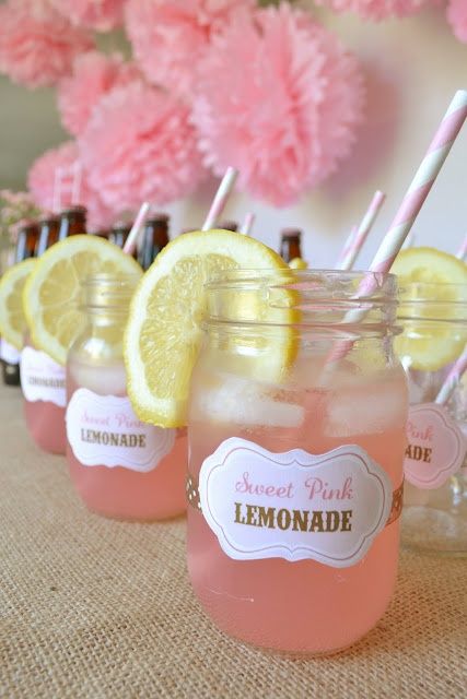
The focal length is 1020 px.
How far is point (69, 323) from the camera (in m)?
0.84
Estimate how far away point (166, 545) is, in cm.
70.1
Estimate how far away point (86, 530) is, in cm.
72.5
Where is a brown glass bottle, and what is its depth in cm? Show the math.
Location: (153, 239)
Edge pixels: (143, 269), (162, 214)
Apparent span = √((162 - 143)² + (269 - 214)²) = 58 px
Physical span ≈ 5.9 cm
Distance from the camera = focal length × physical span / apparent span = 1020 × 5.9 / 58 = 103.8 cm
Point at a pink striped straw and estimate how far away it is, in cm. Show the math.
Location: (362, 232)
Edge pixels: (343, 269), (382, 192)
Apparent span = √((382 - 343)² + (269 - 192)²) = 86 px
Physical span ≈ 5.9 cm
Distance from the camera = focal length × physical span / apparent span = 1020 × 5.9 / 86 = 70.0 cm
